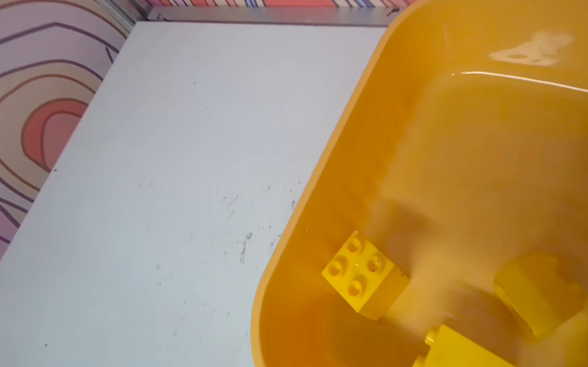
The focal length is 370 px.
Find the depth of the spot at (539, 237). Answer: 20.0 cm.
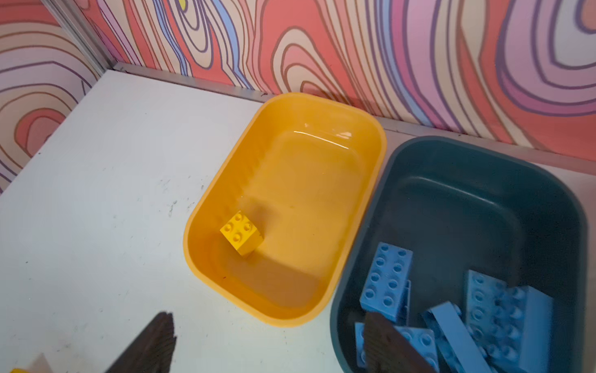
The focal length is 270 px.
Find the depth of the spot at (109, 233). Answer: 36.0 cm.
